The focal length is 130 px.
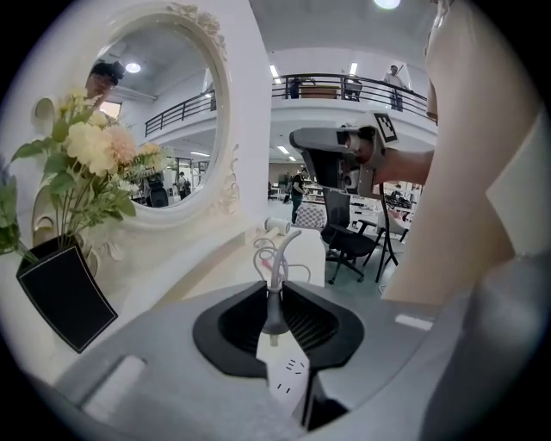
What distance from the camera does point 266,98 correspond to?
76.0 centimetres

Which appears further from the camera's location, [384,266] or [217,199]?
[384,266]

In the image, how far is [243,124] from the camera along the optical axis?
0.556 meters

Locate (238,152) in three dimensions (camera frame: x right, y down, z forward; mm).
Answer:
(-172, -316, 569)

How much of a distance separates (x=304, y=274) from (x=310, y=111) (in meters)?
3.706

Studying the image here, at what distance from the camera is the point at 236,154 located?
0.548 meters

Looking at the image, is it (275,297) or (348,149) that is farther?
(348,149)

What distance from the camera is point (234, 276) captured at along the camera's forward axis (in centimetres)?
34.3

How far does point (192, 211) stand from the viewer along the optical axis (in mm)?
360

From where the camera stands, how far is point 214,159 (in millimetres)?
460

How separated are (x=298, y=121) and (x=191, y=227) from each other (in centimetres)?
361.7

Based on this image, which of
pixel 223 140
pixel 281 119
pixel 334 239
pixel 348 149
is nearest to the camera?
pixel 348 149

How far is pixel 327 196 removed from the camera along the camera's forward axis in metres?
1.454

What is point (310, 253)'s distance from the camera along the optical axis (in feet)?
1.610

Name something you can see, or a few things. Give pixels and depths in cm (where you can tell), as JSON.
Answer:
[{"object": "grey plug", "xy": [274, 317], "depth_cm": 9.5}, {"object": "white power strip", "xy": [288, 379]}, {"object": "cord", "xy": [281, 254]}]

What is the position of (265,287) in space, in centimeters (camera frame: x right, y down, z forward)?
(-0.8, 5.6, 9.8)

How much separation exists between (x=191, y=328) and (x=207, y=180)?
19.15 inches

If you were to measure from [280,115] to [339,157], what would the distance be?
3.757 metres
